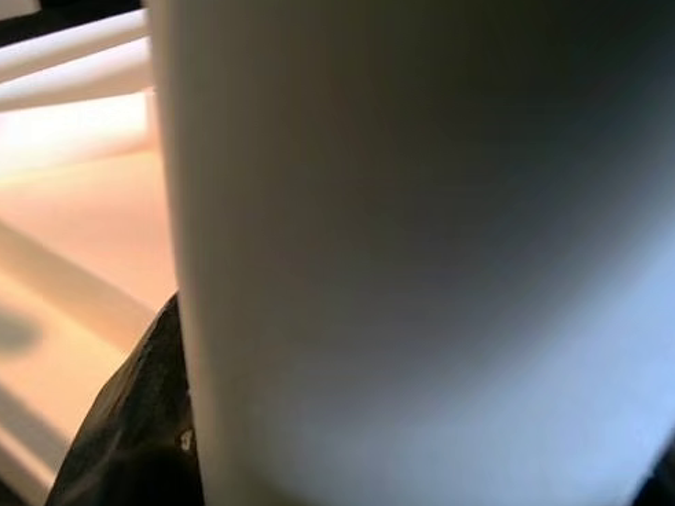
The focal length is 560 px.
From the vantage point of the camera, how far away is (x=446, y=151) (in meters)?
0.048

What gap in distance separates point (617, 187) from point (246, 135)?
0.109 ft

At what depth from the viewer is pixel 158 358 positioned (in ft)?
0.221

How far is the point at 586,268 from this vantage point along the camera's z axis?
0.053 meters

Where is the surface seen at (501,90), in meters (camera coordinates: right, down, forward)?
(0.013, -0.013, 0.045)

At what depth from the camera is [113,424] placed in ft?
0.201

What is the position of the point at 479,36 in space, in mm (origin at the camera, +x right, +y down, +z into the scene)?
(11, -17, 43)

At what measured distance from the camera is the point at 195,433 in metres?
0.062

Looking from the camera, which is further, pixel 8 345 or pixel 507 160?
pixel 8 345

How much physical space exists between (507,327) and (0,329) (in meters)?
0.162

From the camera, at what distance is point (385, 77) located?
0.045m

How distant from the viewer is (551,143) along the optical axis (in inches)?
1.86

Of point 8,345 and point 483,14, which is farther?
point 8,345

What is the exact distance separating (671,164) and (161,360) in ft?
0.188

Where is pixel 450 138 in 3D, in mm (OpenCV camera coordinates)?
(9, -10, 47)

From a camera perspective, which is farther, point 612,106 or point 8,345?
point 8,345

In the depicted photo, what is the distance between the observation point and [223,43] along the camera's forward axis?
4.8cm

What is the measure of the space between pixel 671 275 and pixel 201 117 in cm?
4.8

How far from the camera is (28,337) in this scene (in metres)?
0.162
